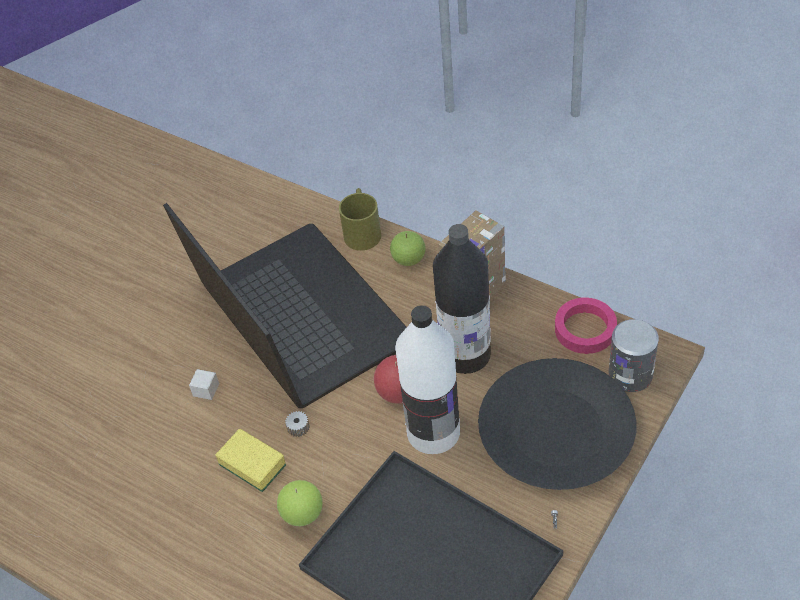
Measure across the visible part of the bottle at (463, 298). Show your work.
True size ≈ 8.5 cm
Edge pixels: (435, 299), (488, 298)
Apparent size = √((488 − 435)² + (299 − 298)²) = 53 px
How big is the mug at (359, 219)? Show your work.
True size ≈ 10.5 cm
Edge pixels: (355, 193), (365, 249)
Apparent size = √((365 − 355)² + (249 − 193)²) = 57 px
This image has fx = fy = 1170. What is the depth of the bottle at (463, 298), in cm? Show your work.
Depth = focal length × true size / apparent size = 1170 × 8.5 / 53 = 187.6 cm
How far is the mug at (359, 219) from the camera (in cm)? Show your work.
Depth = focal length × true size / apparent size = 1170 × 10.5 / 57 = 215.5 cm
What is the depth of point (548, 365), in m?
1.97
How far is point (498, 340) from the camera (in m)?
2.04
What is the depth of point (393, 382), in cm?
191.8
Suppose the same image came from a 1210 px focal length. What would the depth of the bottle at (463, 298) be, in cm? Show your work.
Depth = focal length × true size / apparent size = 1210 × 8.5 / 53 = 194.1 cm
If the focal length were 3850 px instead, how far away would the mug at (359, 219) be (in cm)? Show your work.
Depth = focal length × true size / apparent size = 3850 × 10.5 / 57 = 709.2 cm
